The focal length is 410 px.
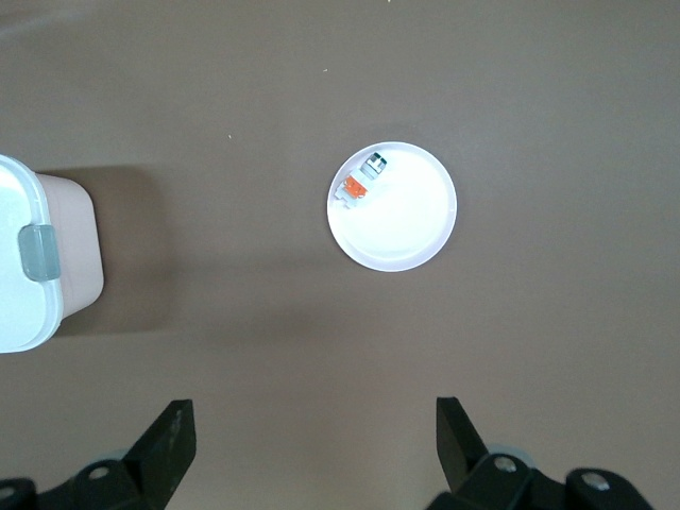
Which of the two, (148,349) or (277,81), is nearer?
(277,81)

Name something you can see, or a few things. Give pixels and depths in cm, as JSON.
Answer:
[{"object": "box", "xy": [33, 256], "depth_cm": 47.5}]

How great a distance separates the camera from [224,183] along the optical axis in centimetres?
61.0

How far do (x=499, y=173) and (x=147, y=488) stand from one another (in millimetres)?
584

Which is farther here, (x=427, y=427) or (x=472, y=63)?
(x=427, y=427)

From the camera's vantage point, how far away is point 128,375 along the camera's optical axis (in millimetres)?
657

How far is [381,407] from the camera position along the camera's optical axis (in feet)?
2.118

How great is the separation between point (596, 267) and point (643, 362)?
0.168 meters

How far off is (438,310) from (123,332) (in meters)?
0.494

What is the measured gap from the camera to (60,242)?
501 mm

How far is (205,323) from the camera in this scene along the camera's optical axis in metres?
0.640

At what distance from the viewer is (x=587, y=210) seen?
1.945ft

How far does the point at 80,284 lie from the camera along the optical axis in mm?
554

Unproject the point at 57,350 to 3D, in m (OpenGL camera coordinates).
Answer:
(-0.459, -0.151, -0.657)

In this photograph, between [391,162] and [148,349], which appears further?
[148,349]

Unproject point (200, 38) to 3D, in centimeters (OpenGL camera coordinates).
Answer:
(-20.4, 31.2, -58.4)

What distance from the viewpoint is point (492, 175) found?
0.592 metres

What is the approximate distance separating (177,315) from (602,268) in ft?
2.123
